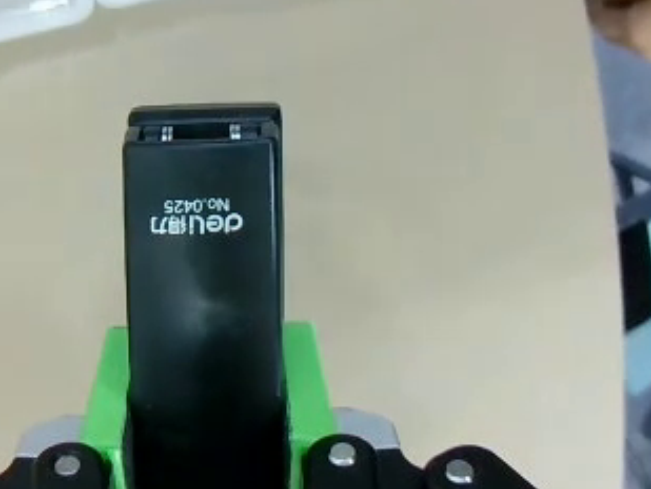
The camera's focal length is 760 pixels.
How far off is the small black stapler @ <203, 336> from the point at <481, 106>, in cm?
34.6
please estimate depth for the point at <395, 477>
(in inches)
4.3
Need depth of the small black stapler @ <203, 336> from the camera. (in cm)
12.6
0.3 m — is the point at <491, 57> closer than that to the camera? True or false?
false
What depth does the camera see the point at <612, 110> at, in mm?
1536
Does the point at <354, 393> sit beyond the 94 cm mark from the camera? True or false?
false
